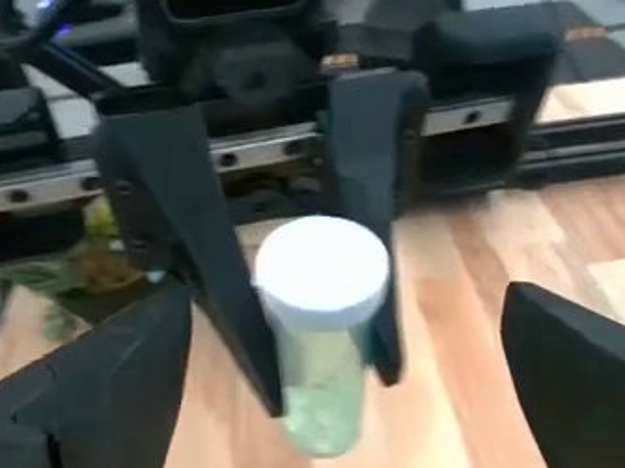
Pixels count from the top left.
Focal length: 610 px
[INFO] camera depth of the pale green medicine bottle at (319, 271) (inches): 5
